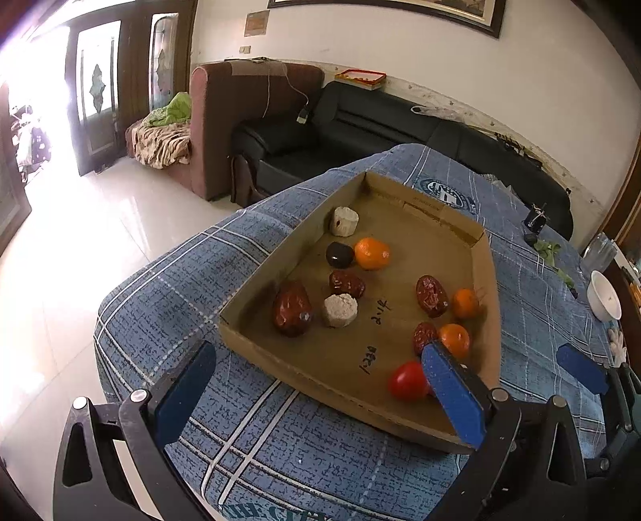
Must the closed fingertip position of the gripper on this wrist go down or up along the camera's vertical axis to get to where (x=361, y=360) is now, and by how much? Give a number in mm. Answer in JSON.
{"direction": "down", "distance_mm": 33}

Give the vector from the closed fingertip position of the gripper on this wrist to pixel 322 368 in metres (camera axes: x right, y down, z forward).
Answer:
(0.002, 0.035, 0.035)

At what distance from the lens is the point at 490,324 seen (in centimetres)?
19.3

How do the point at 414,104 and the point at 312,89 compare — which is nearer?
the point at 414,104

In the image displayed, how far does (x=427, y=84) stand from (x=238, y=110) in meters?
1.197

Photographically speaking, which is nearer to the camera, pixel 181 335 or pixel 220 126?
pixel 181 335

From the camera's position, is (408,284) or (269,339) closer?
(269,339)

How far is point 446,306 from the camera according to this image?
0.669ft

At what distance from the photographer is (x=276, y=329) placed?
0.555ft

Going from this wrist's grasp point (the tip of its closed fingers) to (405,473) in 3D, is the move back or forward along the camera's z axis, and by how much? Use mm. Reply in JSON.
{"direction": "back", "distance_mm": 21}

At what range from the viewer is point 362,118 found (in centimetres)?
131.1

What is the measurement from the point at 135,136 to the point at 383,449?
264.3cm

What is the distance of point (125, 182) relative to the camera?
1564mm

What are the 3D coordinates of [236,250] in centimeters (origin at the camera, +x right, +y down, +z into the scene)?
(-7.7, -1.8, 22.2)

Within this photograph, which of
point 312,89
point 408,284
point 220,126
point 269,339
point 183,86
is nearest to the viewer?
point 269,339

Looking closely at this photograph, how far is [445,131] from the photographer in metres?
1.097

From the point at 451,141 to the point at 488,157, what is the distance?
23.4 centimetres

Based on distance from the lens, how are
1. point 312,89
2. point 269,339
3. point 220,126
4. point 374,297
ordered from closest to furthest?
point 269,339 → point 374,297 → point 220,126 → point 312,89

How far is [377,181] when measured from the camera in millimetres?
337

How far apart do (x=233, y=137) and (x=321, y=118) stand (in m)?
0.582

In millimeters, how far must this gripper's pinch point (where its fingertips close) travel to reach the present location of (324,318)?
61

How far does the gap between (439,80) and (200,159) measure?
1.588 meters

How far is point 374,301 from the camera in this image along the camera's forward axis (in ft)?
0.710

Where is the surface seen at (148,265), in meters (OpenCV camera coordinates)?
(-0.164, -0.004, 0.197)

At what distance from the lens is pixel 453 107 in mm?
1137

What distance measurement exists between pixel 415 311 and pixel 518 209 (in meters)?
0.618

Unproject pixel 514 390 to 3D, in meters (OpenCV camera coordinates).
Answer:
(0.201, 0.125, 0.171)
